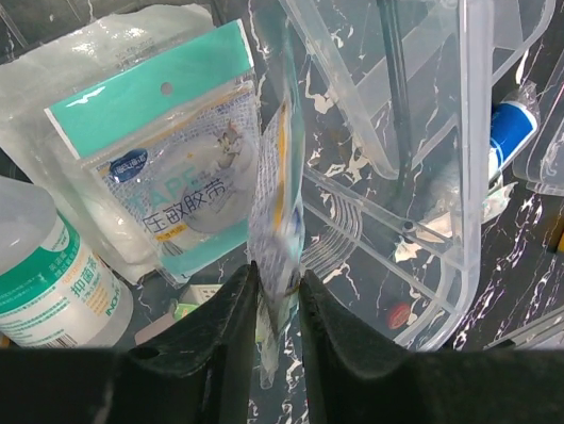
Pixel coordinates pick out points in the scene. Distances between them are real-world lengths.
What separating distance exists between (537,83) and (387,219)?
255 millimetres

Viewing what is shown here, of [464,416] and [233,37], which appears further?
[233,37]

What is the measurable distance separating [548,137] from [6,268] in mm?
423

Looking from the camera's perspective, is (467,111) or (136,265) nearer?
(467,111)

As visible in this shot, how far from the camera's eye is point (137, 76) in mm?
147

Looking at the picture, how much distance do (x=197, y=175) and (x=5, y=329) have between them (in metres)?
0.09

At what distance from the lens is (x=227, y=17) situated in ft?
0.60

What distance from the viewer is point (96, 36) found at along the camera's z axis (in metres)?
0.16

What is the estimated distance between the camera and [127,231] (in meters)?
0.18

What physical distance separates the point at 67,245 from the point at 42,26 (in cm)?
8.0

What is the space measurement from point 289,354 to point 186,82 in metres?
0.23

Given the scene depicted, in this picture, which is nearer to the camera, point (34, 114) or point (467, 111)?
point (467, 111)

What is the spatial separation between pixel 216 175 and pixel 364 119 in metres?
0.12

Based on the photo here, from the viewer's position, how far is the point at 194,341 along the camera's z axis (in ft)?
0.25

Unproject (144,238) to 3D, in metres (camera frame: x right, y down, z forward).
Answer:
(-0.059, 0.011, 0.177)

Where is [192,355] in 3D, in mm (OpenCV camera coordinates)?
(-15, 23, 68)

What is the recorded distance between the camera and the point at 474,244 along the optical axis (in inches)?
5.26

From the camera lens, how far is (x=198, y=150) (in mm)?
168

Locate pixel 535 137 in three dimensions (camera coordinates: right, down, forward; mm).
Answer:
(224, -65, 365)

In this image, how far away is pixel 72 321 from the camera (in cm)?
15.5

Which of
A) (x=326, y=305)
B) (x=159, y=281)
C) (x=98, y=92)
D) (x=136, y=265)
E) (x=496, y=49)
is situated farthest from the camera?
(x=496, y=49)

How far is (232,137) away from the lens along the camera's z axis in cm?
17.4

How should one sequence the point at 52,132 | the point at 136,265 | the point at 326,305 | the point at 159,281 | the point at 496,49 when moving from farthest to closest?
the point at 496,49
the point at 159,281
the point at 136,265
the point at 52,132
the point at 326,305
